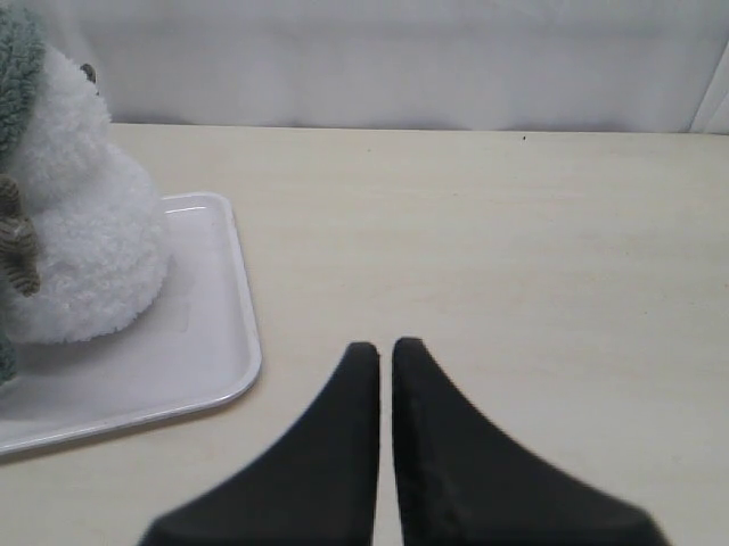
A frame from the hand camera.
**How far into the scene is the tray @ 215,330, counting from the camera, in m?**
around 0.396 m

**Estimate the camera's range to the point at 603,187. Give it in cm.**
around 56.8 cm

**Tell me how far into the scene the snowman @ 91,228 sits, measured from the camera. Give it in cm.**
around 32.2 cm

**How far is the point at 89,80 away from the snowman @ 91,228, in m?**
around 0.082 m

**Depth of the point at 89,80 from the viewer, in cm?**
around 30.9 cm

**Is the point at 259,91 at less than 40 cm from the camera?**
no

